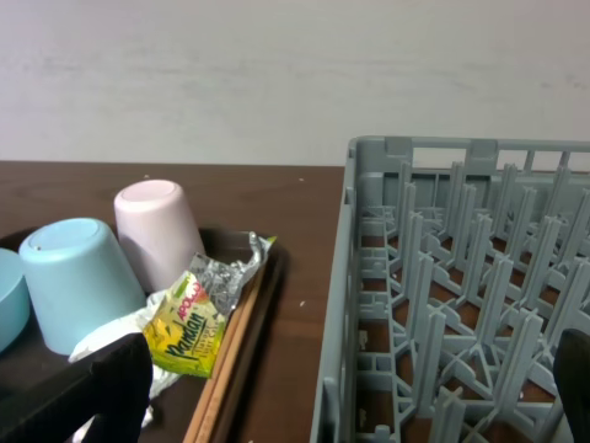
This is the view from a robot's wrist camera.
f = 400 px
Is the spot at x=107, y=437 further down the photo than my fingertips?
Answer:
Yes.
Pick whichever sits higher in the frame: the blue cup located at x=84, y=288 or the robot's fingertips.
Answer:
The blue cup located at x=84, y=288.
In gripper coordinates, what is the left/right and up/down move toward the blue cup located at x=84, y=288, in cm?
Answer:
19.2 cm left, 9.0 cm down.
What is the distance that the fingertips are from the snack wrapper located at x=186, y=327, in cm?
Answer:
24.4 cm.
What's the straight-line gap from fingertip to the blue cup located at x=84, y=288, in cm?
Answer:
26.7 cm.
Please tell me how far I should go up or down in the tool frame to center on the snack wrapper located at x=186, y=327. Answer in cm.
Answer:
12.7 cm down.
